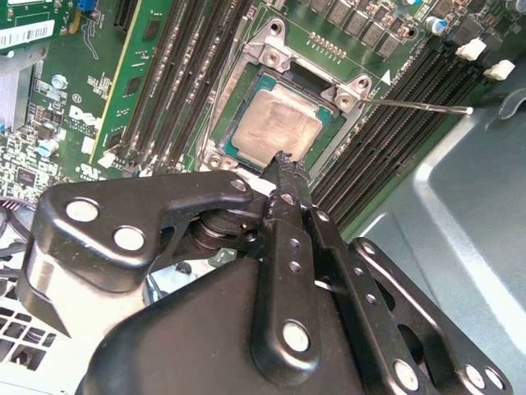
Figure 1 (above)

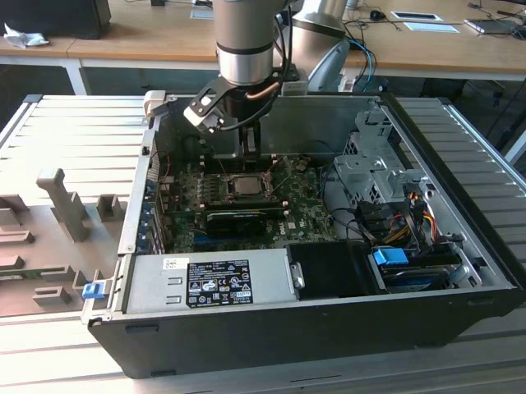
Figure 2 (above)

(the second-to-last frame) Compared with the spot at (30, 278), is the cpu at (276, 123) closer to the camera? no
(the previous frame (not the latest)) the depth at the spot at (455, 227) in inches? 6.6
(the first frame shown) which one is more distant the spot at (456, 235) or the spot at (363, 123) spot at (363, 123)
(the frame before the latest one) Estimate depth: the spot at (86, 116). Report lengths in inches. 7.6
